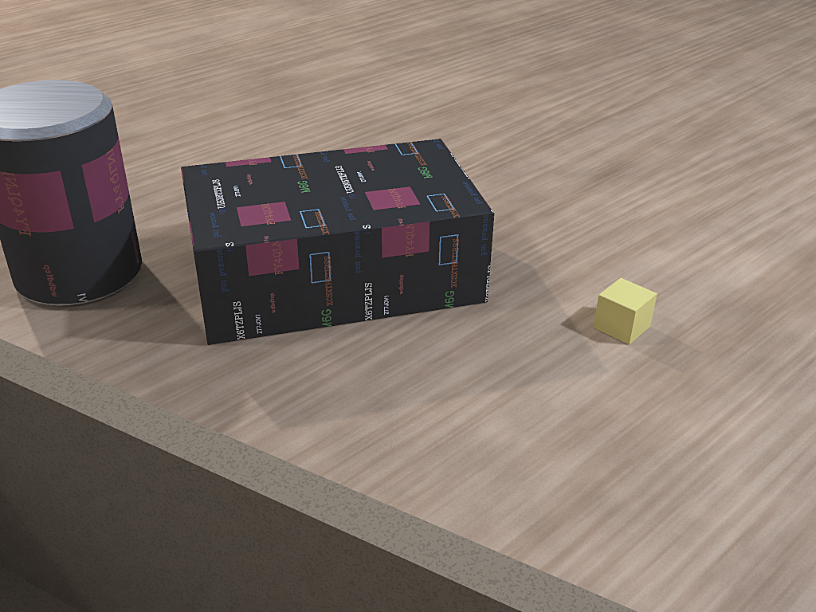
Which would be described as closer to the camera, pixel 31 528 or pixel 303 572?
pixel 303 572

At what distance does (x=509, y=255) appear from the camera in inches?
22.10

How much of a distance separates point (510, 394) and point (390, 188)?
0.452ft

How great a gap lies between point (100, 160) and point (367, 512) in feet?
1.037

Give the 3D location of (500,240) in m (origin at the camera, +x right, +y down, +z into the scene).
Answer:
(0.060, -0.043, 0.576)

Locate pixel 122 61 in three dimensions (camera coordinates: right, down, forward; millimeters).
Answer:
(-267, -228, 831)

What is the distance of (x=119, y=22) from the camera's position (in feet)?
3.028

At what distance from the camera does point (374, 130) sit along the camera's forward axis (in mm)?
713

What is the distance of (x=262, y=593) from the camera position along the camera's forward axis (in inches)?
10.40

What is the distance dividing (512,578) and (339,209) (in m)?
0.299

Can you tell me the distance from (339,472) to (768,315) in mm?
271

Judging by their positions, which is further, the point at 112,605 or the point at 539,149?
the point at 539,149

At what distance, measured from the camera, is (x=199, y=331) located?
49.2cm

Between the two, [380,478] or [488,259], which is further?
[488,259]

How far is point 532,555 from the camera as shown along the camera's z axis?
37.0 centimetres

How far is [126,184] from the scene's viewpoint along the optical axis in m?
0.507

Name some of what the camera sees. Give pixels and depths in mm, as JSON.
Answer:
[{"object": "can", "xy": [64, 194], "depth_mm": 468}]

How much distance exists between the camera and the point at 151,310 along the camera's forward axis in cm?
50.8
